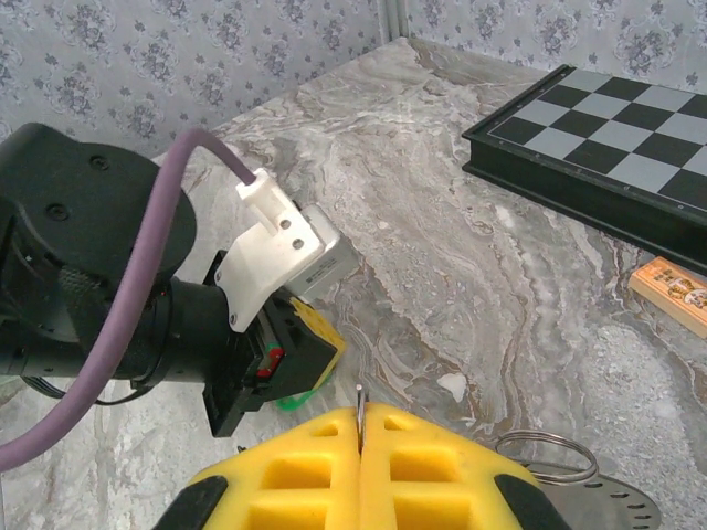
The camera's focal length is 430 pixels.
Checking the small orange tile located at (668, 289) against the point at (673, 30), the farther from the camera turns out to be the point at (673, 30).
A string stretched from the small orange tile located at (668, 289) to the chessboard located at (619, 142) would measure 15.0 cm.
The vector from the point at (455, 422) to the grey perforated metal plate located at (601, 508) has a length of 8.9 cm.
